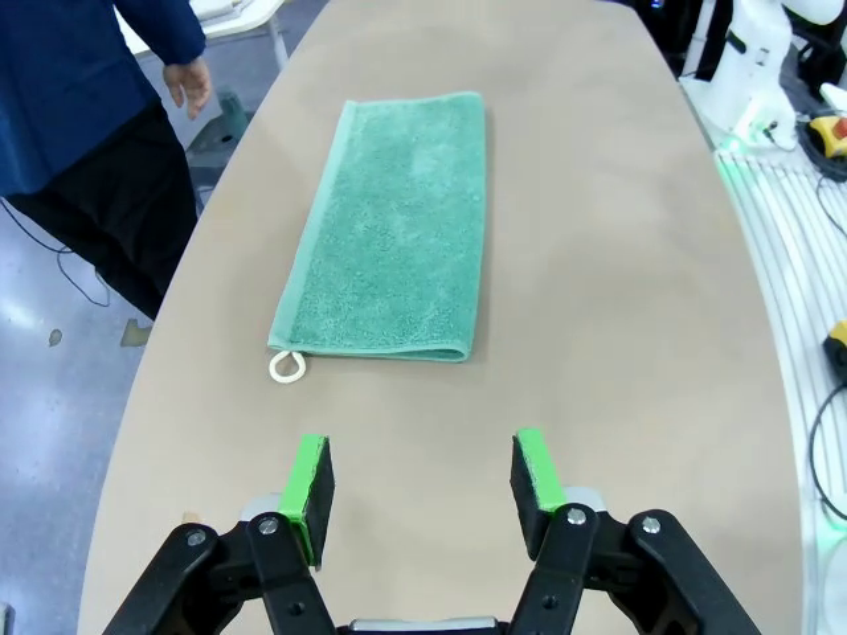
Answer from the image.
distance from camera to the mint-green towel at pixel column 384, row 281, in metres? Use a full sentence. The distance from the camera to the mint-green towel at pixel column 384, row 281 is 0.422 m.
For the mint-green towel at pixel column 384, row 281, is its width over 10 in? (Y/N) N.
